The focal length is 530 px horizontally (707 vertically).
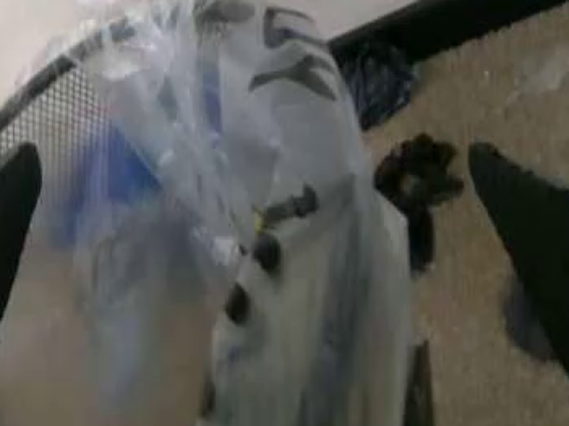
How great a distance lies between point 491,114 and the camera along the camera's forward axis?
0.48 meters

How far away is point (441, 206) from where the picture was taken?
0.46 meters

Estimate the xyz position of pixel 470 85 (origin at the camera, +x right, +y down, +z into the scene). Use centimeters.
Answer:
(16.6, -8.8, 50.2)

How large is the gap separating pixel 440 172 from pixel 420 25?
0.380ft

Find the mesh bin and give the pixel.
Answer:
(33, 107)

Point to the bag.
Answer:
(252, 182)

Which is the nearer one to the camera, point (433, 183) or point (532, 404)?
point (532, 404)

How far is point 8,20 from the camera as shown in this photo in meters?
0.50

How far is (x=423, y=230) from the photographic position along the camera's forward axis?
456 mm

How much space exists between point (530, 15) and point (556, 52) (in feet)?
0.13

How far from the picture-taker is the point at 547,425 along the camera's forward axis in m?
0.36

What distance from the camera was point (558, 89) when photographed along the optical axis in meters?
0.47

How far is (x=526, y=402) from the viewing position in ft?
1.23

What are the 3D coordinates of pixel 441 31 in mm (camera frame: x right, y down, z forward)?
(145, -129, 515)

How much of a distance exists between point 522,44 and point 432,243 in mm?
169

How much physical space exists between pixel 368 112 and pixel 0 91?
0.40 meters

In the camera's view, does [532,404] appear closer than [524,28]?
Yes

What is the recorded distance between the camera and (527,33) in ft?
1.65
